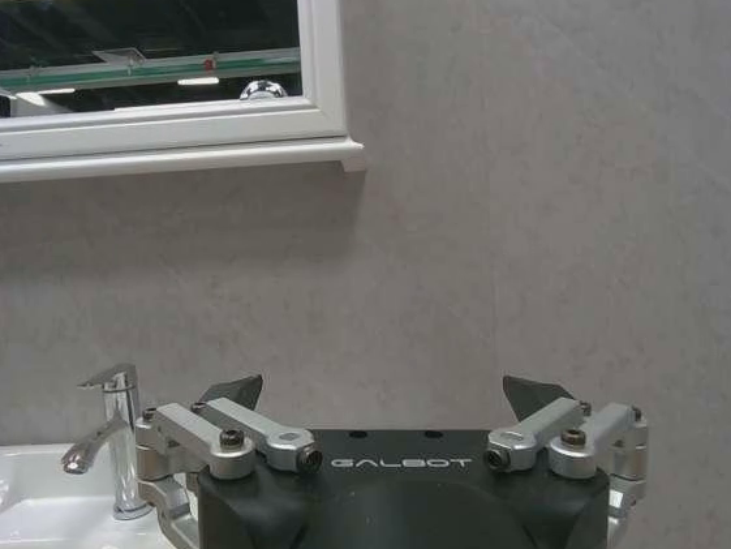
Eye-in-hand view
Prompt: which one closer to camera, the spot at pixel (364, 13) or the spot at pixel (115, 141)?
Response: The spot at pixel (115, 141) is closest.

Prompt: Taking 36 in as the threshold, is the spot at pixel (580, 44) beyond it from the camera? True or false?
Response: False

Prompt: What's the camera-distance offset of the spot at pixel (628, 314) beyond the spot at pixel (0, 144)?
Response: About 3.5 in further away.

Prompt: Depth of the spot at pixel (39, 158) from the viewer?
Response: 23.6 in from the camera.

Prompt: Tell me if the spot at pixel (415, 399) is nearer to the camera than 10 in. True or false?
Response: False

